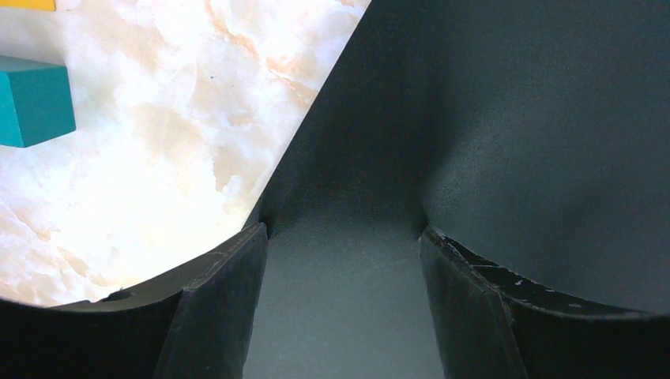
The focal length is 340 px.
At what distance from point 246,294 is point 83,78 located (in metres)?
0.10

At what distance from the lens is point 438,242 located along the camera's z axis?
0.12m

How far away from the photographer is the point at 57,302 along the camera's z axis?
173mm

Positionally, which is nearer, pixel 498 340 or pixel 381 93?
pixel 498 340

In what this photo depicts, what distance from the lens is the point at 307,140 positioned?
0.451 ft

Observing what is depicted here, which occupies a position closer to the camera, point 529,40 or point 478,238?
point 529,40

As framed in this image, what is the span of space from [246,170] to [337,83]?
0.05 m

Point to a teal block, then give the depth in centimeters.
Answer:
[31, 98], 11.4 centimeters

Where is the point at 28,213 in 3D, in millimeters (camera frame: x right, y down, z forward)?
(-140, 11, 152)

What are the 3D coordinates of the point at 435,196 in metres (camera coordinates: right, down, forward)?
(0.041, 0.003, 0.149)

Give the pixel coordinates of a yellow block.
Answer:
(27, 3)

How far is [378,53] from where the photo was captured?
0.12 meters

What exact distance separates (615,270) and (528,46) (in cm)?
12.0

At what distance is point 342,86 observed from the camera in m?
0.13

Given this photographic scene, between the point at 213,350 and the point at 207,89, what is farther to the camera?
the point at 207,89

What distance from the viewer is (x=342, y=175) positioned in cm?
14.4

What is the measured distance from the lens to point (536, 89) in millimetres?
126

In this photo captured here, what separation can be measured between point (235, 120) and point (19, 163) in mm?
96

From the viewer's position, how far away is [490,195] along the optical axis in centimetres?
14.7
